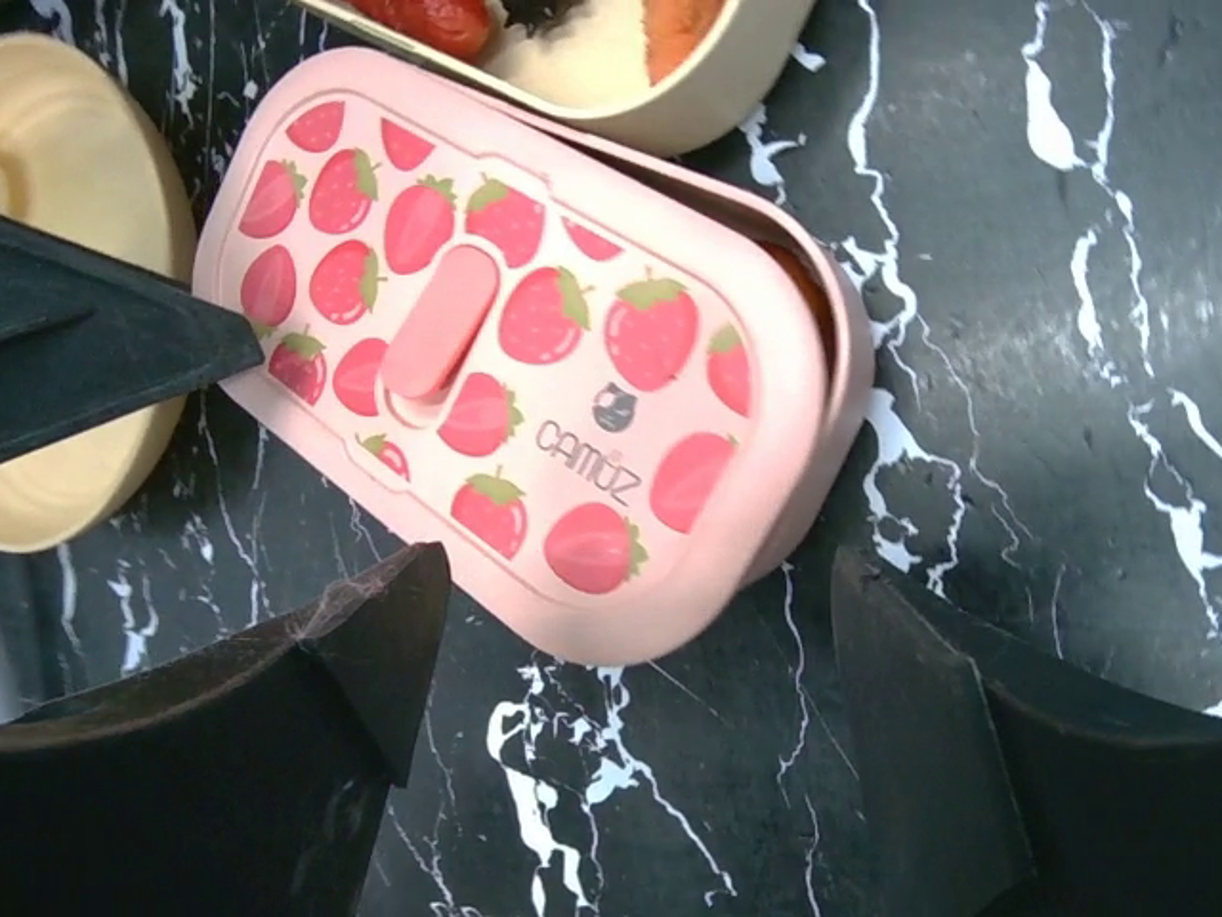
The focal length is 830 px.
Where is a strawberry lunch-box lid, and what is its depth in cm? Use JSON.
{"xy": [543, 373], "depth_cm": 18.9}
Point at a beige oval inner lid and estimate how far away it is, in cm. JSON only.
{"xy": [25, 96], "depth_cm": 33.7}
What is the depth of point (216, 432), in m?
0.31
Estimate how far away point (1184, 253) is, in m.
0.18
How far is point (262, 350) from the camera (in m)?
0.22
